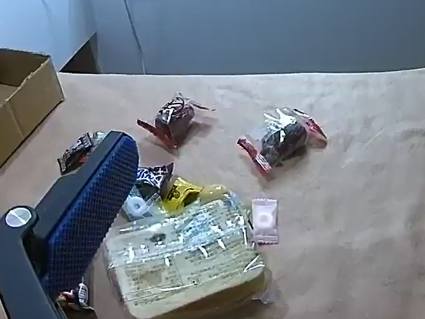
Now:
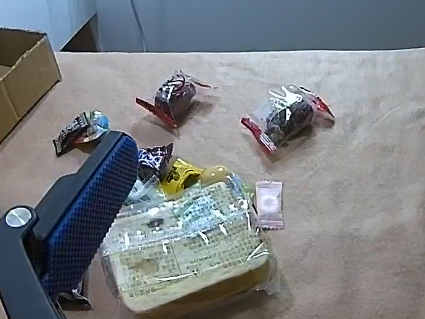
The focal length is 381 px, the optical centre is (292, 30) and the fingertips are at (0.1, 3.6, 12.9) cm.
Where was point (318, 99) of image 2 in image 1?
[311, 121]
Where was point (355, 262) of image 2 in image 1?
[346, 273]
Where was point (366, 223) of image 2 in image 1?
[357, 236]
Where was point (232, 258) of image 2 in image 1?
[229, 270]
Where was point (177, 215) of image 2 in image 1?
[178, 230]
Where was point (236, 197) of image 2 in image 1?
[233, 214]
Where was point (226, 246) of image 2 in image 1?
[224, 258]
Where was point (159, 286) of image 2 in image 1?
[162, 296]
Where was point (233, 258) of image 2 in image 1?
[230, 270]
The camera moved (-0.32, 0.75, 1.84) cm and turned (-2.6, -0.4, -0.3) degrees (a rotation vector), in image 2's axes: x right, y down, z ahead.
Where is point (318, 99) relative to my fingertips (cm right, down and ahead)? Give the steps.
Match in image 1: (311, 121)
Lens distortion: small
Corrected for the turn = (311, 121) rotated by (2.6, 0.4, 0.3) degrees = (313, 103)
Shift in x = 313 - 318 = -5 px, too small to triangulate
Estimated depth ~ 37.9 cm
Right of the camera = (x - centre x) * depth / focal length = (318 - 292) * 37.9 / 381 = 2.6 cm
Down from the camera = (y - centre y) * depth / focal length = (99 - 30) * 37.9 / 381 = 6.9 cm
Offset = (right, down, depth) - fingertips = (2.6, 6.9, 37.9) - (0.1, 3.6, 12.9) = (2.5, 3.3, 25.0) cm
Between the fingers? no
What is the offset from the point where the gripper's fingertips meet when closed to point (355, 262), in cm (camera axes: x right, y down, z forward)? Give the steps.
Match in image 1: (346, 273)
Lens distortion: too large to triangulate
Estimated depth ~ 22.9 cm
Right of the camera ~ 4.4 cm
Down from the camera ~ 16.3 cm
Offset = (right, down, depth) - fingertips = (4.4, 16.3, 22.9) - (0.1, 3.6, 12.9) = (4.3, 12.7, 10.0) cm
Between the fingers? no
